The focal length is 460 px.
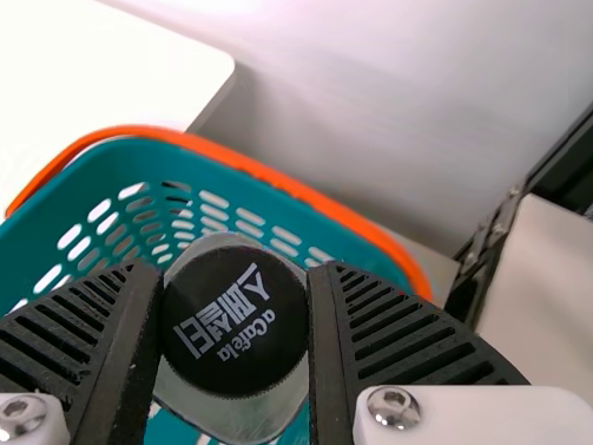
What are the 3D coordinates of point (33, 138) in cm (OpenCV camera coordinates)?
(-31.2, -10.0, 52.5)

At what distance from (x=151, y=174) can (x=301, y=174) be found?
0.48 m

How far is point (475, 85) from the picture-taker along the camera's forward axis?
0.55 meters

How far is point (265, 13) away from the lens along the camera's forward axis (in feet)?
1.95

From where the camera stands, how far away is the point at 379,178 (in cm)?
74.5

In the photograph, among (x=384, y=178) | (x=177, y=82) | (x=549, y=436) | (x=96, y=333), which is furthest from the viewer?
(x=384, y=178)

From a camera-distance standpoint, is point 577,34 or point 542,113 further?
point 542,113

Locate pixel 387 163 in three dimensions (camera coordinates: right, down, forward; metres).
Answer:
(0.137, -0.089, 0.711)

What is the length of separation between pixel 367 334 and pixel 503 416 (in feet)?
0.11

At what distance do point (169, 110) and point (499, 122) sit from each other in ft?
1.32

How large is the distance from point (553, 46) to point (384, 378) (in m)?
0.51

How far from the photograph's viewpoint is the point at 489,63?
0.52m

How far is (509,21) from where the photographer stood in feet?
1.56

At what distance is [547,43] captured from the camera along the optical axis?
47.7 centimetres

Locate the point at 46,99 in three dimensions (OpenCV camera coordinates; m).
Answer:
(-0.313, -0.154, 0.555)

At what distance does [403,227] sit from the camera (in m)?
0.81

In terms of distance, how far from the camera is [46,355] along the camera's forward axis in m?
0.08

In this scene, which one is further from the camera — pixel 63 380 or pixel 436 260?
pixel 436 260

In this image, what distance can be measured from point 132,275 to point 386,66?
53.0 cm

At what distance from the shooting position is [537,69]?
1.646ft

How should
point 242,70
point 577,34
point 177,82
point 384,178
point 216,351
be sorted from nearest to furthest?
1. point 216,351
2. point 577,34
3. point 177,82
4. point 242,70
5. point 384,178

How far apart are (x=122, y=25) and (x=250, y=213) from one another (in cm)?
43.2

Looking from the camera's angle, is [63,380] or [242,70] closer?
[63,380]
